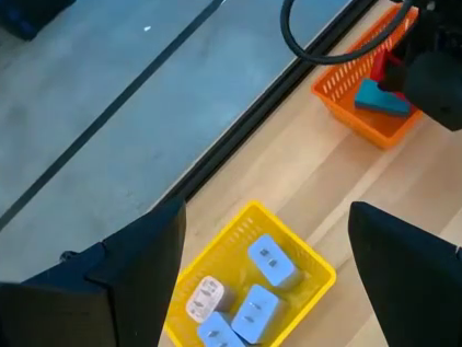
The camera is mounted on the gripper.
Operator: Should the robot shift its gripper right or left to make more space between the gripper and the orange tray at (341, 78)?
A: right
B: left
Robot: B: left
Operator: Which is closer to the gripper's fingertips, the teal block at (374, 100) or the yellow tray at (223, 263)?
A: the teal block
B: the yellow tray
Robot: B: the yellow tray
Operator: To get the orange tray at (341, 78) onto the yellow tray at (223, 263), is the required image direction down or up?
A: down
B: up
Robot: A: down
